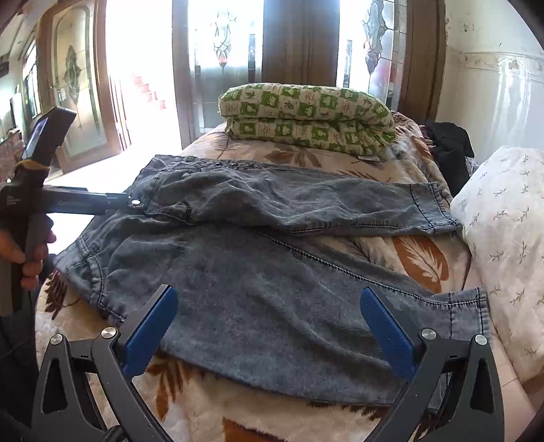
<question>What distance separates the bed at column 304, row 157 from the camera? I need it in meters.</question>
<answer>~0.529 meters</answer>
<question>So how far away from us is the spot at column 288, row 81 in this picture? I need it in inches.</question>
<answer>~41.4 inches</answer>
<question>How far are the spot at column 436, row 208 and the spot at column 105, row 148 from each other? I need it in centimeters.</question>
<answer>~240.4 centimeters</answer>
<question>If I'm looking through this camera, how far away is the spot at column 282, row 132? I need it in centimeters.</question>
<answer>~56.6 centimeters</answer>
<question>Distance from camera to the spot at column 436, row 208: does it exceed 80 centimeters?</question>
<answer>no</answer>
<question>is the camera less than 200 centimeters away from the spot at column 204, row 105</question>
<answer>yes</answer>
